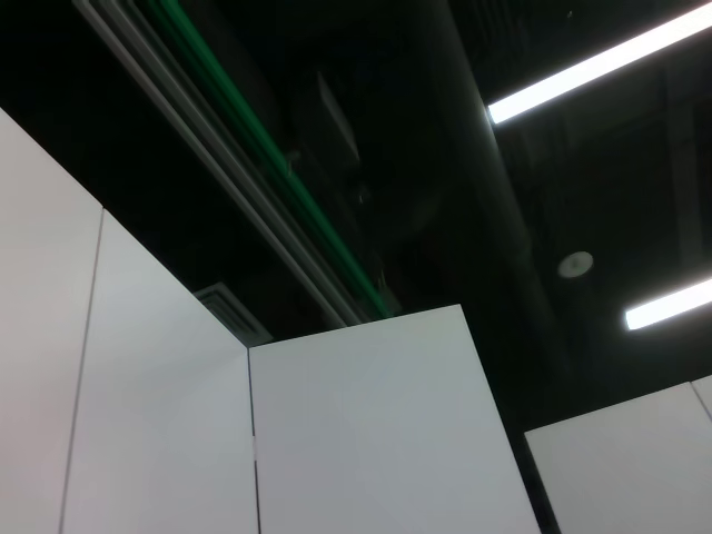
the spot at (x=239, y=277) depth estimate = 10 feet
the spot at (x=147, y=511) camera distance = 3 feet
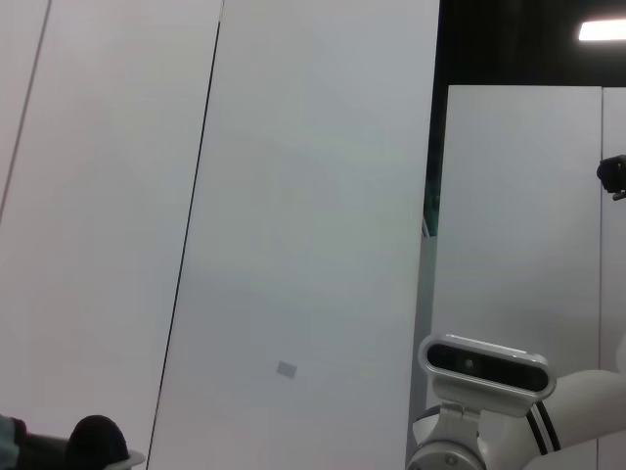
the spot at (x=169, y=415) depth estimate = 3 feet
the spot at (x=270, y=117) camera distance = 4 feet
